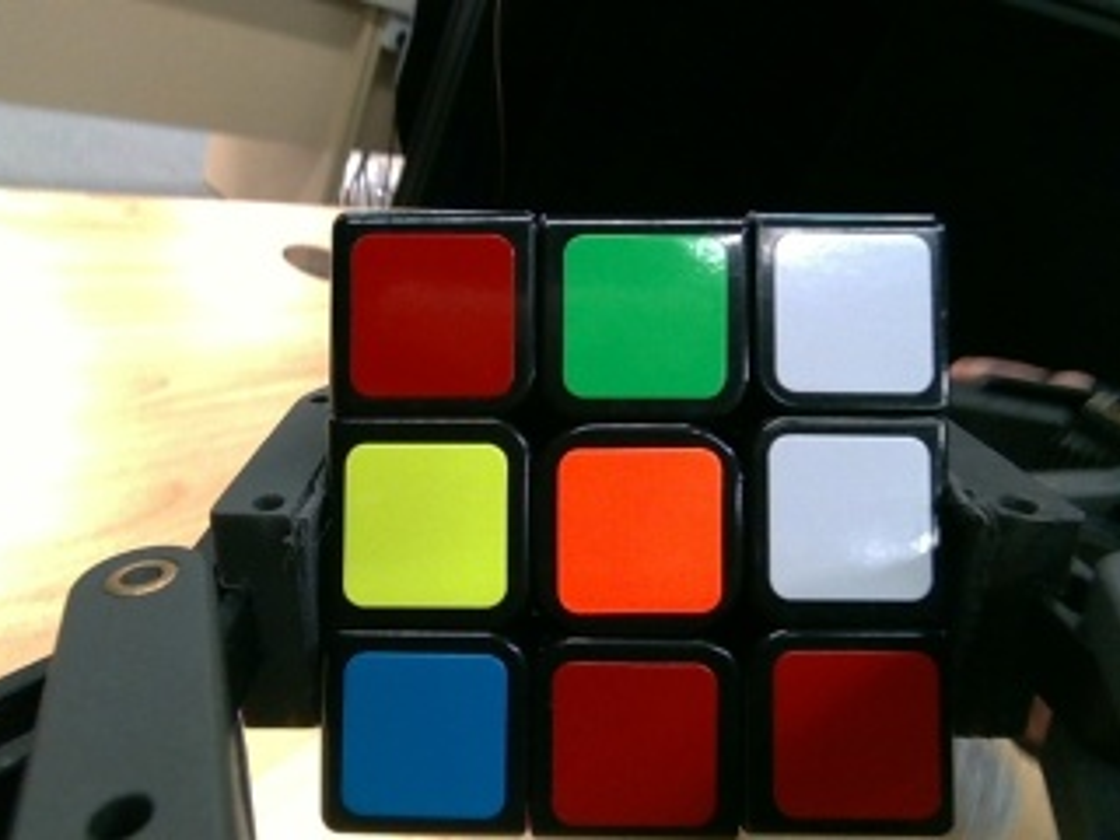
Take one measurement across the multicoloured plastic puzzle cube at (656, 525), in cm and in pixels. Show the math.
Real size ~ 6.2 cm
Opposite edges: (334, 525), (936, 525)
Size in pixels = 936 - 334 = 602 px
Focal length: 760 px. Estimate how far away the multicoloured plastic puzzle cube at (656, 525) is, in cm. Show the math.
Distance from the camera = focal length * real size / size in pixels = 760 * 6.2 / 602 = 7.8 cm
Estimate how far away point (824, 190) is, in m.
1.130
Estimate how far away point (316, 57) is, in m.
1.674
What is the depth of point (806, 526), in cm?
7.8
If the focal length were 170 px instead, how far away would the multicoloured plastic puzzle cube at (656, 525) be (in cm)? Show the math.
Distance from the camera = focal length * real size / size in pixels = 170 * 6.2 / 602 = 1.8 cm
